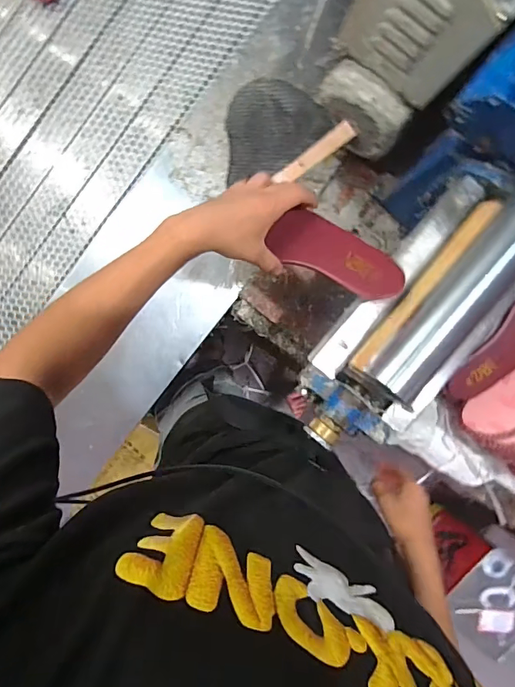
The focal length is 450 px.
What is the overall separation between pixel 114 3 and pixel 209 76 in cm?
20.5

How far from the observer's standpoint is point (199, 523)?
278mm

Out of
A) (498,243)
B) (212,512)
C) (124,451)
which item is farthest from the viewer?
(124,451)

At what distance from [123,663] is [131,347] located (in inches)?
23.06

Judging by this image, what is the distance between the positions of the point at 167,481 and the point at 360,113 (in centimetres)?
56.3

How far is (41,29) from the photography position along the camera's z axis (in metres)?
0.724

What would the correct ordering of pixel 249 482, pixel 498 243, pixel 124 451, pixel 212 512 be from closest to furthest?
pixel 212 512
pixel 249 482
pixel 498 243
pixel 124 451

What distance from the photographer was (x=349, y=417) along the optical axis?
0.499 metres

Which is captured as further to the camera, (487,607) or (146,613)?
(487,607)

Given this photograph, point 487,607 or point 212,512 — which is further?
point 487,607

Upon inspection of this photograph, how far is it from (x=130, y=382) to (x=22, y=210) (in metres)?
0.365

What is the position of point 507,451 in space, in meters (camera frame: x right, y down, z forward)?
(0.355, 0.159, 0.704)

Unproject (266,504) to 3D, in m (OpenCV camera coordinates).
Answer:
(0.003, 0.124, 0.346)

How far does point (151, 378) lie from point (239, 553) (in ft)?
1.685

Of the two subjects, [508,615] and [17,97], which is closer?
[17,97]

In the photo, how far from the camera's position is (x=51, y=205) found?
0.758m

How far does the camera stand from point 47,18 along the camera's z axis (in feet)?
2.376

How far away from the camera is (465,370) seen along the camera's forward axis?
0.689 m

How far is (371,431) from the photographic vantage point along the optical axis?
516 millimetres

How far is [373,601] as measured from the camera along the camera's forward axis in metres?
0.292

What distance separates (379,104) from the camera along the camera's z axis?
0.609 m

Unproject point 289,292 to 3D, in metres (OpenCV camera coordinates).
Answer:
(0.044, -0.082, 0.754)

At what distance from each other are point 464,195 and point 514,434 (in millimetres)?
367
